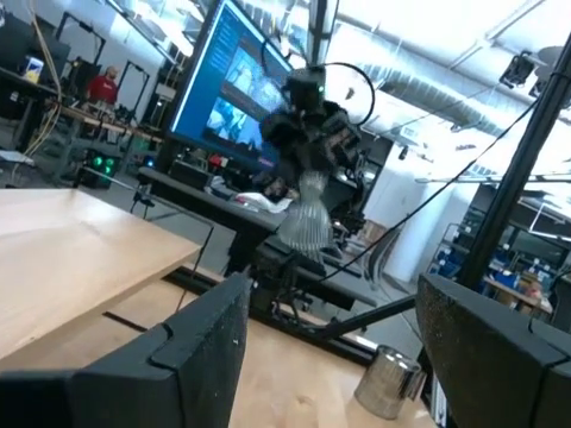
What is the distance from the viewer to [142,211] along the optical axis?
1152mm

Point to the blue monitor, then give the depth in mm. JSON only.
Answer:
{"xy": [237, 88], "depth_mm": 1235}

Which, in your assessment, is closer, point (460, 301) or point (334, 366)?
point (460, 301)

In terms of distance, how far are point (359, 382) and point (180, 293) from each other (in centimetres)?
36.2

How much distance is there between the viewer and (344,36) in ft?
14.42

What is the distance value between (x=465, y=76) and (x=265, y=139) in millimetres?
4450

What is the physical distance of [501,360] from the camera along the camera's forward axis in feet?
0.22

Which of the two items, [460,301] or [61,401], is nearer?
[61,401]

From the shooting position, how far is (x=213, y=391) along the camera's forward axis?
7.6cm

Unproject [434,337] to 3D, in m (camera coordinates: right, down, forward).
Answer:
(0.036, 0.030, 0.093)

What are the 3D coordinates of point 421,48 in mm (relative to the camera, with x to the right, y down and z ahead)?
(1489, -1812, 4171)

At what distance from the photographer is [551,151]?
158.02 inches

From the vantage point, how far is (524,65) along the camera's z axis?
338.2 cm

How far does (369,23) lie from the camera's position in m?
4.15

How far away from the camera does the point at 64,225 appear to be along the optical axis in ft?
1.24

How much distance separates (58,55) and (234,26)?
366.8cm

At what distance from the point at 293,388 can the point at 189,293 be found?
290 millimetres

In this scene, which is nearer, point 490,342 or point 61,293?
point 490,342
